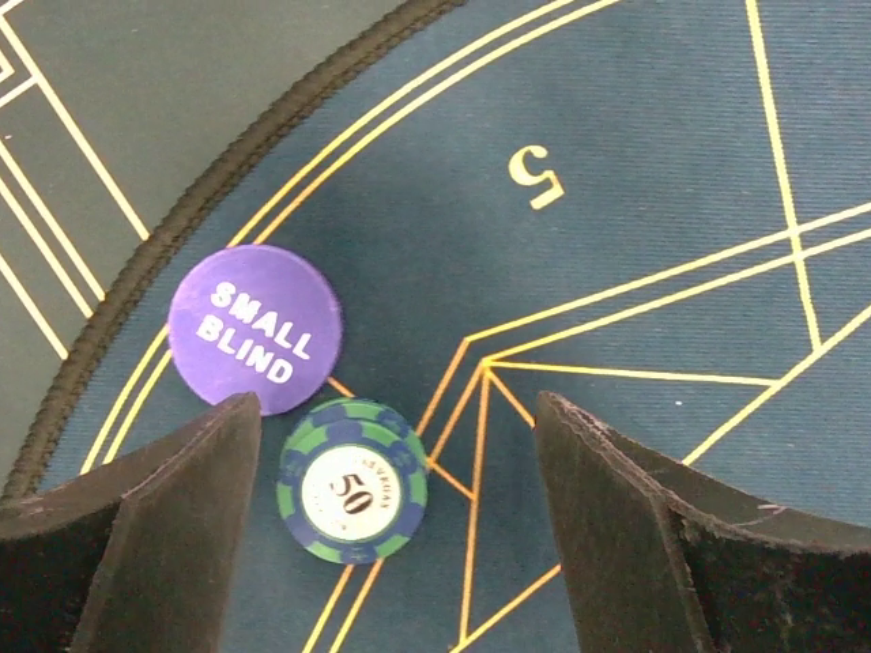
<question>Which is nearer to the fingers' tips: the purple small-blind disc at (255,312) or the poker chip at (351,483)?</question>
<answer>poker chip</answer>
